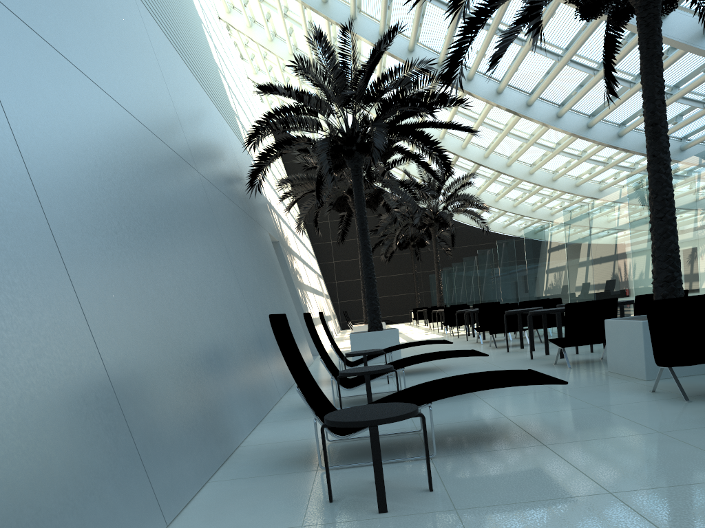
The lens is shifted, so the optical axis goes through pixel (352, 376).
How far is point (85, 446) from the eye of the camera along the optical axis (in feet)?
9.40

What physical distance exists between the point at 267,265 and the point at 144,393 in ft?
28.3

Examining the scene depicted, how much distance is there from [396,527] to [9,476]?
174 centimetres

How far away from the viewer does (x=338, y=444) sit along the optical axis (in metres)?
5.11

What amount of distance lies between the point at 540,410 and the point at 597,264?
23.8ft

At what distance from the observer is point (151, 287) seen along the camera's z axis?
15.1 ft

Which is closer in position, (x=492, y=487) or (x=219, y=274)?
(x=492, y=487)

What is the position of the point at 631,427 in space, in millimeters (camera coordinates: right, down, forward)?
(2094, 394, 4501)

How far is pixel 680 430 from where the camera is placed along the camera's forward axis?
168 inches

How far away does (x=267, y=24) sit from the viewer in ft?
72.6

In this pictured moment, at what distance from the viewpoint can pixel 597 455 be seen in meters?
3.89

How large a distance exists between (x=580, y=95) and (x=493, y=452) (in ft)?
49.7

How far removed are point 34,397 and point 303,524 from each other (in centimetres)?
146

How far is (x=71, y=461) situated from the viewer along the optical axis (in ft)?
8.86

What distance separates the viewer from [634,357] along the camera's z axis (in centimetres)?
667

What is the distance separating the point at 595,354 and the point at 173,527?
305 inches

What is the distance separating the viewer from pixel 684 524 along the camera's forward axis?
2.66 meters

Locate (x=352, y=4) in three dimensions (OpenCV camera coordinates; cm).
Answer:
(-1, -1035, 1671)

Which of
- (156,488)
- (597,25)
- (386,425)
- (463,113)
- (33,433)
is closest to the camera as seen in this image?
(33,433)

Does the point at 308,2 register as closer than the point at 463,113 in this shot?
Yes

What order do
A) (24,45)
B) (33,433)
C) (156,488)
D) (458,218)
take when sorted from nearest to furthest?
(33,433)
(156,488)
(24,45)
(458,218)

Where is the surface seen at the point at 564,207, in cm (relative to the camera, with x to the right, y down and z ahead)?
(417, -330, 1179)
